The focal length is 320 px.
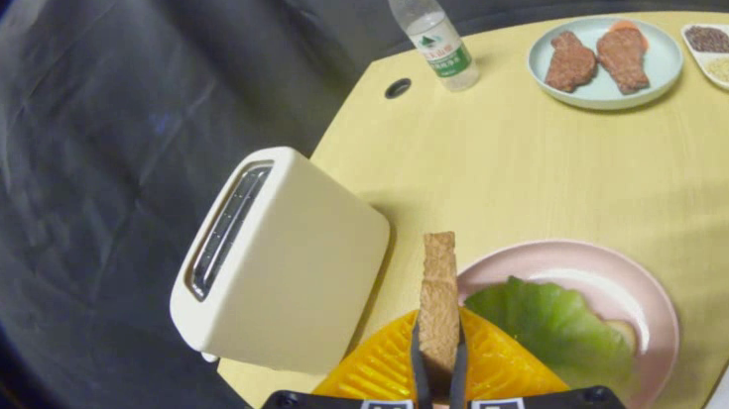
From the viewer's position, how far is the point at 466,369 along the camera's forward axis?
0.091 meters

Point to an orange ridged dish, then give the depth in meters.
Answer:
[385,363], 0.099 meters

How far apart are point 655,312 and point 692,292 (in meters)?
0.041

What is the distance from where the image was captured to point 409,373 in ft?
0.302

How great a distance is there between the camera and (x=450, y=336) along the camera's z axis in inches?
4.31

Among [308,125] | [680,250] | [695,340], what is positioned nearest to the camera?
[695,340]

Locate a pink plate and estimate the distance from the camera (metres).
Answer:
(643, 293), 0.159 metres

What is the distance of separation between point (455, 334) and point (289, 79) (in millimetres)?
770

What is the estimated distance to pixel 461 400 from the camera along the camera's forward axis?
7.4 cm

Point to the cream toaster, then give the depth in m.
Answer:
(286, 263), 0.269 m

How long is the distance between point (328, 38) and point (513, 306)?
2.589ft

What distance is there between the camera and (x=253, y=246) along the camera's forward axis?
0.806 ft

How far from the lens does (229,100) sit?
2.144 ft

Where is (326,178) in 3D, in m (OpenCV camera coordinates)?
(-0.035, -0.027, 0.299)

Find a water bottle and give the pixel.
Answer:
(430, 32)

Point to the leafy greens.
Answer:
(557, 323)

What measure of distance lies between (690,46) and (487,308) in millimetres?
436

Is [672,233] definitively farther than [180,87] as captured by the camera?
No

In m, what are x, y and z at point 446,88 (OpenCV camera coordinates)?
(0.120, -0.206, 0.460)

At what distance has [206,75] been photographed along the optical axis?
1.980 ft

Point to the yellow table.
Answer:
(592, 166)

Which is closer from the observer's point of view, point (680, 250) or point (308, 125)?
point (680, 250)

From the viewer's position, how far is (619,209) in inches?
8.49
